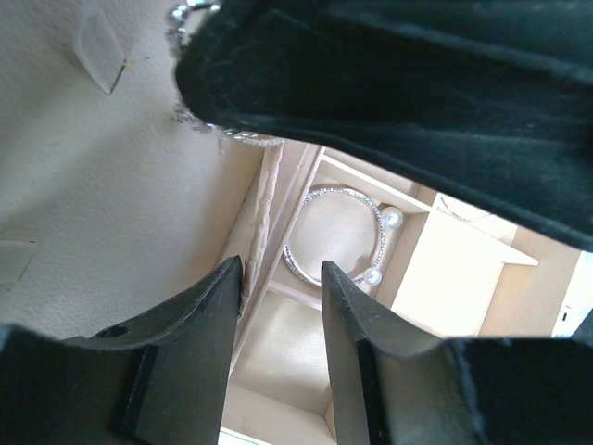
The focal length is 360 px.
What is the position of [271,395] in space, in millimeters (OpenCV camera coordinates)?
(-15, 113, 238)

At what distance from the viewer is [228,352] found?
4.93 inches

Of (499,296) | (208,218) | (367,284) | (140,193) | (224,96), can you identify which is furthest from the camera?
(499,296)

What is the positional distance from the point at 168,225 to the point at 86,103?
2.04 inches

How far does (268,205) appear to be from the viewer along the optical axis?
0.146m

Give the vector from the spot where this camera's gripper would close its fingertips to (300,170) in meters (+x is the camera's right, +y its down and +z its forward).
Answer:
(0.009, -0.046, 0.038)

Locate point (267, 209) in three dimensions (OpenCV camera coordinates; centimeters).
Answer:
(-1.1, -0.6, 14.5)

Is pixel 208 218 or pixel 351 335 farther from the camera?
pixel 208 218

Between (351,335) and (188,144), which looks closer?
(351,335)

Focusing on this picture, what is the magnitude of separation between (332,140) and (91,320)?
7.9 centimetres

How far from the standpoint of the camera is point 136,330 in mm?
77

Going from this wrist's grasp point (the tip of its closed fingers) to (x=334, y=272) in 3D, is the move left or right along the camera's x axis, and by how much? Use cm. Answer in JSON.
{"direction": "right", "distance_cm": 2.0}

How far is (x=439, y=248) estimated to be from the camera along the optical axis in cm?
25.3

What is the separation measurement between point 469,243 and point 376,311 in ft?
0.637

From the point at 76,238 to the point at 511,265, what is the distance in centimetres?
26.9

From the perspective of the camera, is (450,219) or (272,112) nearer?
(272,112)

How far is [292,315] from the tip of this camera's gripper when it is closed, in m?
0.099

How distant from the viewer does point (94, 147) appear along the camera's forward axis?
0.239ft

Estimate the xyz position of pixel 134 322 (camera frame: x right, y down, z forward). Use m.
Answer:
(-0.037, 0.022, 0.083)

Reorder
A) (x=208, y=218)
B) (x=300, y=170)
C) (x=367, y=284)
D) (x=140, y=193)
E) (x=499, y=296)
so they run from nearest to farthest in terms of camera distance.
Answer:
(x=140, y=193), (x=208, y=218), (x=300, y=170), (x=367, y=284), (x=499, y=296)

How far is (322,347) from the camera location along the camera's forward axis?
241mm

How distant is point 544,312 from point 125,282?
0.230m

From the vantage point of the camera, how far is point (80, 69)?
6.2 centimetres

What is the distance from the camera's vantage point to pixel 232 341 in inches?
5.24

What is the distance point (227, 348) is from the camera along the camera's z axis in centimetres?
12.3

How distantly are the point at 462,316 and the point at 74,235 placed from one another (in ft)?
0.839

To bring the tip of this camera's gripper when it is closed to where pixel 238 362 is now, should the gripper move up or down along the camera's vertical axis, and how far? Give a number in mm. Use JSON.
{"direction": "down", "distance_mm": 72}
